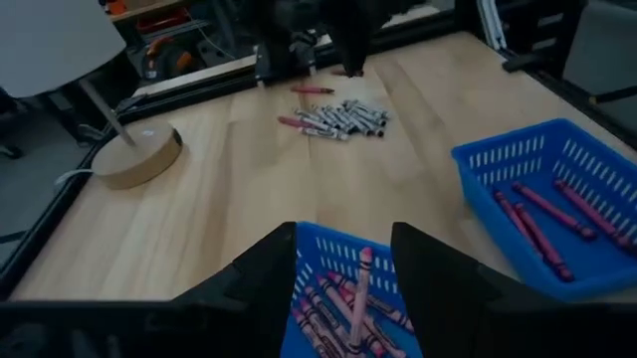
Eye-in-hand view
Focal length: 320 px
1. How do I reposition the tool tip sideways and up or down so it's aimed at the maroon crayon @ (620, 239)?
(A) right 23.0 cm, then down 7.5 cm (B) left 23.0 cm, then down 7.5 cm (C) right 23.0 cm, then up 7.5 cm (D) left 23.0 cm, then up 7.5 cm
(A)
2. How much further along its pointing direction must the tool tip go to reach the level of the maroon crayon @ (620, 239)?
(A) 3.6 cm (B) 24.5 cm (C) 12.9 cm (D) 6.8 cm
(C)
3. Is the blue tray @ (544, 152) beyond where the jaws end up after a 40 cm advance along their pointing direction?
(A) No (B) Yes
(A)
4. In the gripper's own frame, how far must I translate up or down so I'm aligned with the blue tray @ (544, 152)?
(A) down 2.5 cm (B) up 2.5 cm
(A)
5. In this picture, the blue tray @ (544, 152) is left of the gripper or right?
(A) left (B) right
(B)
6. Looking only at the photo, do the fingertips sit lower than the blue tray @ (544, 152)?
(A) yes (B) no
(A)
